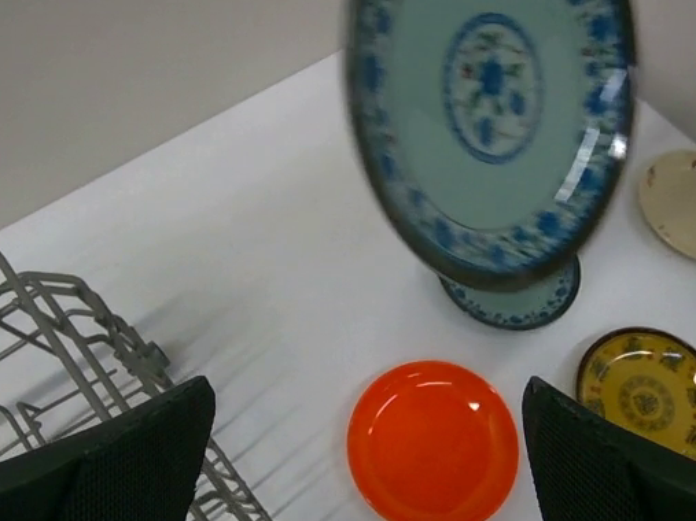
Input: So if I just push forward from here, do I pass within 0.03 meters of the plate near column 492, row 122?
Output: No
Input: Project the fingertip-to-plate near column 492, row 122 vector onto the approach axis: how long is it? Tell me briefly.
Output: Looks like 0.111 meters.
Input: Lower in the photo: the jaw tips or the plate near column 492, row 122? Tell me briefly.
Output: In the photo, the jaw tips appear lower than the plate near column 492, row 122.
